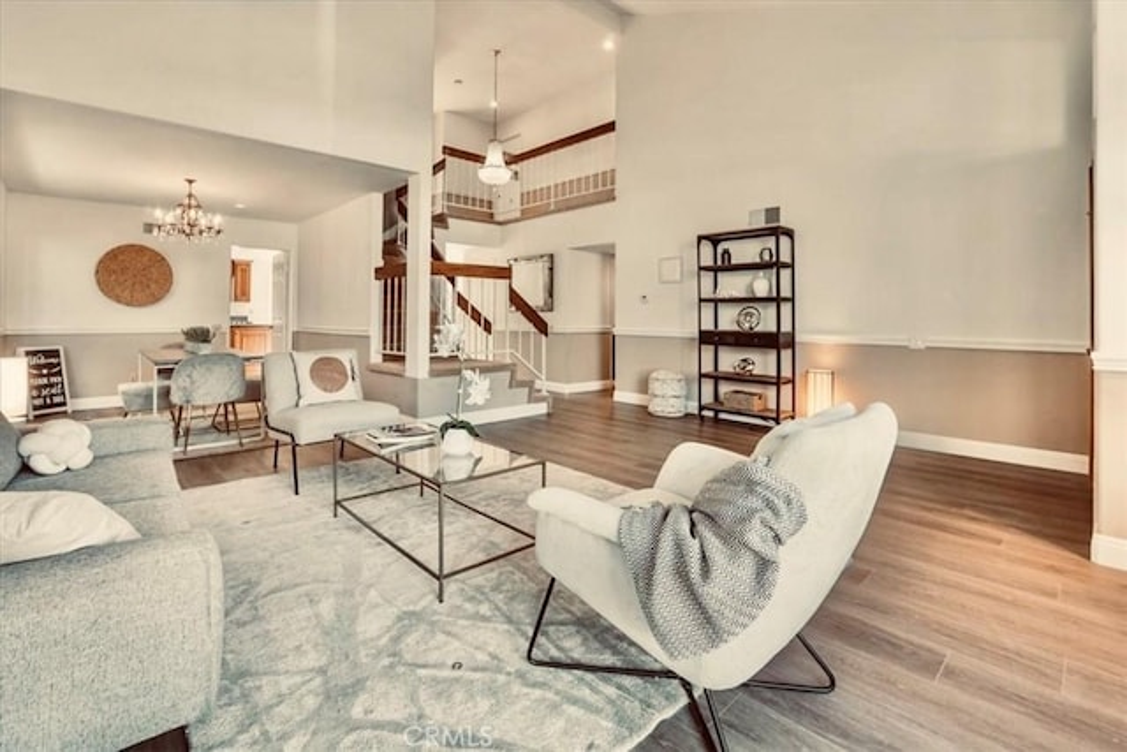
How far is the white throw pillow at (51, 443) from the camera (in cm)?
232.6
